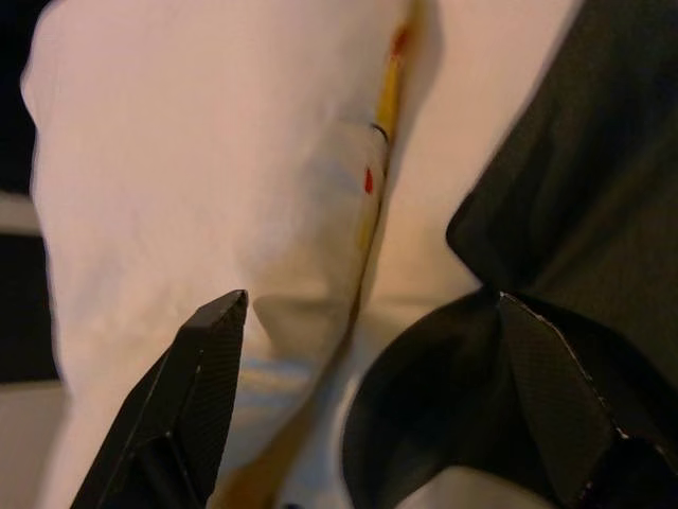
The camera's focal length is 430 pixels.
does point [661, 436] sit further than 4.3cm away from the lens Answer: yes
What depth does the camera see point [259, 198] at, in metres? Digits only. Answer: 0.120
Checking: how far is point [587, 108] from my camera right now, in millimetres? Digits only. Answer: 98
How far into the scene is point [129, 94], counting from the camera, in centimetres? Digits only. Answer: 17.7
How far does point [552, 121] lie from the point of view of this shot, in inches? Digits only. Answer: 4.0
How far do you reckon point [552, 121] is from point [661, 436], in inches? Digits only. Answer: 2.7
